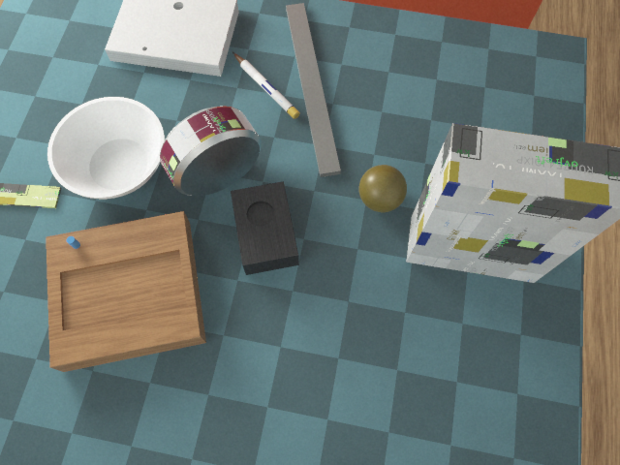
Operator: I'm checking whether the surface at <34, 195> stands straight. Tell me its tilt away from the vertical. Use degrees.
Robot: 90
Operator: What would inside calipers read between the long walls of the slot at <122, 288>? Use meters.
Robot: 0.050
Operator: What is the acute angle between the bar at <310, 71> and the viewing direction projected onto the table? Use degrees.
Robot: 10
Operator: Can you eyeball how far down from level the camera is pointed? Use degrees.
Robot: 68
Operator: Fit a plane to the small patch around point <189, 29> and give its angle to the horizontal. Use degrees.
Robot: 0
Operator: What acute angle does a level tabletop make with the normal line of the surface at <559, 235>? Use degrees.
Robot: 0
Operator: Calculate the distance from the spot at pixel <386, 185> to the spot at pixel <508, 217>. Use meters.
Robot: 0.124
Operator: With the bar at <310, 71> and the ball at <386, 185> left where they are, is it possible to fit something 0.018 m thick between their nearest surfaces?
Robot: yes
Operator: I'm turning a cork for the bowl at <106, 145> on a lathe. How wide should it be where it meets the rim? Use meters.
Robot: 0.096
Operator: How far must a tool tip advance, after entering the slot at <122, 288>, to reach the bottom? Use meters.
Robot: 0.003
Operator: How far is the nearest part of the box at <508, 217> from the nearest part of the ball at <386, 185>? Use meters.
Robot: 0.012
